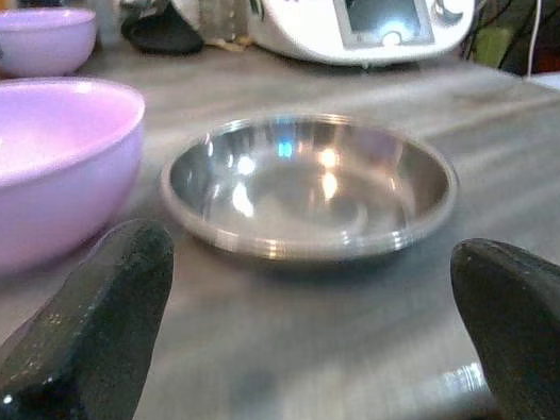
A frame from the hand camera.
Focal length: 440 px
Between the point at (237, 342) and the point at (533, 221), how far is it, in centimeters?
18.2 centimeters

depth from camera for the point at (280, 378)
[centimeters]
16.0 centimeters

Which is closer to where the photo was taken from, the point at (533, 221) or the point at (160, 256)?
the point at (160, 256)

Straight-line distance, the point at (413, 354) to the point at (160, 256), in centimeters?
12.0 centimeters

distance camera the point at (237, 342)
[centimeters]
17.3 centimeters

